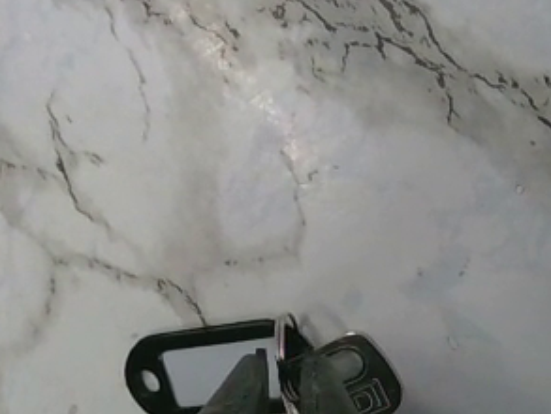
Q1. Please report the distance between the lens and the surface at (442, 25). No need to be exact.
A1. 139 mm

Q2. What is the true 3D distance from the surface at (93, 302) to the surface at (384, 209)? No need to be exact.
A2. 77 mm

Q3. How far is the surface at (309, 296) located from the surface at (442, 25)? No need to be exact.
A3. 60 mm

